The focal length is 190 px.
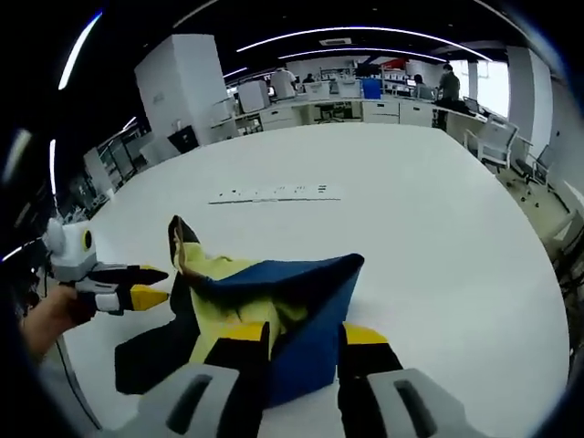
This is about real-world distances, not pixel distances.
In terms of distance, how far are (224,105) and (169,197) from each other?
81.67 inches

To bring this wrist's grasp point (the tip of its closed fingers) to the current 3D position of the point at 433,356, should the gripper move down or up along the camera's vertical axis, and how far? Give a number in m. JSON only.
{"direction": "down", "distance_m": 0.061}

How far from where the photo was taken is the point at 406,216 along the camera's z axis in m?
0.26

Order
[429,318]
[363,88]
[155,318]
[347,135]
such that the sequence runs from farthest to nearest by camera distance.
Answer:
[363,88] > [347,135] > [155,318] > [429,318]

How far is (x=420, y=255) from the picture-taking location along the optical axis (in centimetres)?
21.0

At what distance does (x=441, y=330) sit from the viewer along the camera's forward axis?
139 millimetres

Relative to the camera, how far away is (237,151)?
25.90 inches

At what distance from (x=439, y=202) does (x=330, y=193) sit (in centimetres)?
20.2

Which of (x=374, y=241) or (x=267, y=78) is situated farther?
(x=267, y=78)

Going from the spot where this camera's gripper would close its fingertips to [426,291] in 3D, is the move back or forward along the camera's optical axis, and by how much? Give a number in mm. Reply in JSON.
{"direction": "forward", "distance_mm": 47}

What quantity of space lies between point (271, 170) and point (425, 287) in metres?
0.42

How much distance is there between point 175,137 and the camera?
1828 millimetres

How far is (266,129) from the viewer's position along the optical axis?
78.87 inches

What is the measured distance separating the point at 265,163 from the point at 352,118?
4101 millimetres

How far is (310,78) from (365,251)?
643.8cm

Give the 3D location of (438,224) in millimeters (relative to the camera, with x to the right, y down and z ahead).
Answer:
(208, -15, 239)

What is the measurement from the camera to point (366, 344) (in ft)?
0.26

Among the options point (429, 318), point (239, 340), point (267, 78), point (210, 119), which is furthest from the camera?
point (267, 78)

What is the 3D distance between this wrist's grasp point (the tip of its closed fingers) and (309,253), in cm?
12.4

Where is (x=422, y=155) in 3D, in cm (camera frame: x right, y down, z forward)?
(32.5, -21.4, 41.4)

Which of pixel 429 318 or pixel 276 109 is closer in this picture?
pixel 429 318

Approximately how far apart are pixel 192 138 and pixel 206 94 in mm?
750

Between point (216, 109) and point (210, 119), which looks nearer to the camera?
point (216, 109)

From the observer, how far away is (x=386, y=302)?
0.591ft

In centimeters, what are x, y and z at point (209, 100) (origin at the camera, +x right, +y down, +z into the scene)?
(-134.5, -195.6, 206.6)

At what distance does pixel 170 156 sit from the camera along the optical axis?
148.1 centimetres

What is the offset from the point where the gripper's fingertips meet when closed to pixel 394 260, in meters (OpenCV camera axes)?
(0.103, -0.023, 0.088)
